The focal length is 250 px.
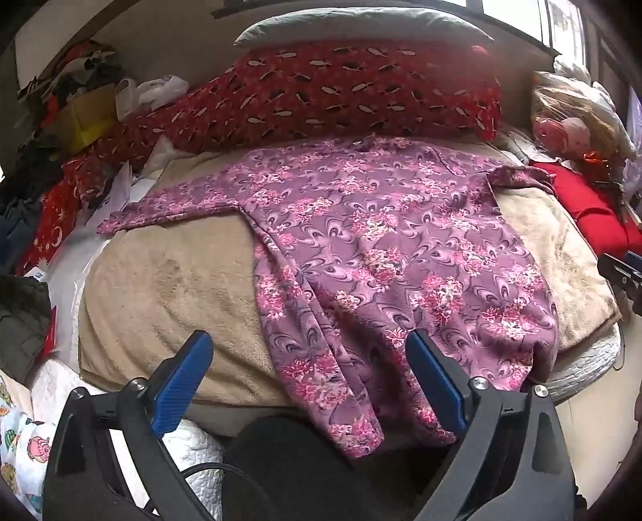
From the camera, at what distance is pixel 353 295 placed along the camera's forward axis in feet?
0.691

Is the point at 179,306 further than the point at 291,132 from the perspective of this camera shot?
No

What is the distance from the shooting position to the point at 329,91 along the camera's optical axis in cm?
47.3

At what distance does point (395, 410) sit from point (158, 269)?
31.3cm

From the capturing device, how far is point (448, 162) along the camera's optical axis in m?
0.372

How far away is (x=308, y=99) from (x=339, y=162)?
24.0 centimetres

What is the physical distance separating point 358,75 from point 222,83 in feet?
1.077

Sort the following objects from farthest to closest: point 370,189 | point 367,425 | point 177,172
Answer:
point 177,172 > point 370,189 > point 367,425

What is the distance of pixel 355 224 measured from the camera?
0.929ft

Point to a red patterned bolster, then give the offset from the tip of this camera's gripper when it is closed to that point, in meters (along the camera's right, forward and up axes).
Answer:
(341, 92), offset (0.066, 0.344, 0.429)

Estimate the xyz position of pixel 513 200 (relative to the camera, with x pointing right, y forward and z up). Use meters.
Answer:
(0.345, 0.310, 0.105)

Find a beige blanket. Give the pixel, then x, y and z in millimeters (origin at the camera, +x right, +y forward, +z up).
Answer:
(173, 289), at (-165, 254, -33)

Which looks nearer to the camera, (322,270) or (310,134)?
(322,270)

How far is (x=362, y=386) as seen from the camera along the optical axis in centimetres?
17.5

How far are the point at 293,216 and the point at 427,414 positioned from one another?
26.7cm

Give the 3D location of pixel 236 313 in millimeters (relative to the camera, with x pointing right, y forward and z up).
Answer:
(-76, 230, -51)

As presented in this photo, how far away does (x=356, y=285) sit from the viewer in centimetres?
21.7

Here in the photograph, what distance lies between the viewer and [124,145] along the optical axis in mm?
556

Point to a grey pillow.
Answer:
[361, 24]

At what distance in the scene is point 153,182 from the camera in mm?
545
